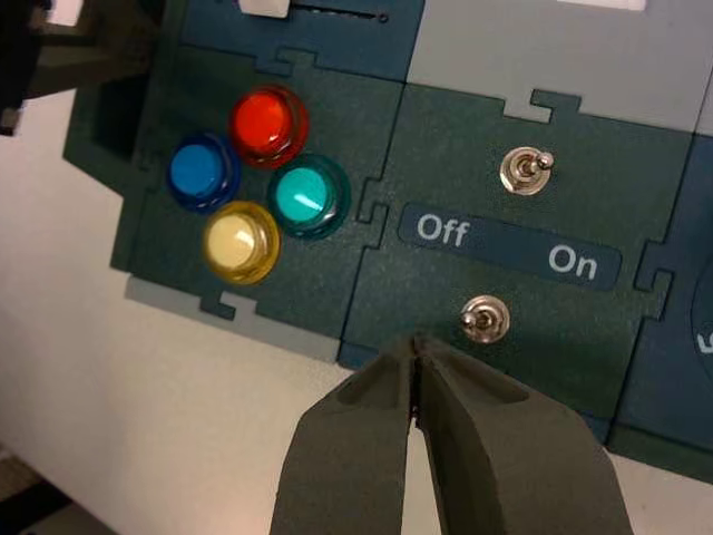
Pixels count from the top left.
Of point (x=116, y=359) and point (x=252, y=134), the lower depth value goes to point (x=252, y=134).
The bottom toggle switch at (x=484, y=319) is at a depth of 0.167 m.
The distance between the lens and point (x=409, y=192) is 0.176 m.
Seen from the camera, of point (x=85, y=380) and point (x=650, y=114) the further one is point (x=85, y=380).
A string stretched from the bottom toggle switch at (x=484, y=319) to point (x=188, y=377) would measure 0.206 m.
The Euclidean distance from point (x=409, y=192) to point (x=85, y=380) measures 0.268 m.
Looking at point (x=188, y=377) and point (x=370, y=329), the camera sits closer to point (x=370, y=329).
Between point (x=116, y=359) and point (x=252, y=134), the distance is 0.207 m.
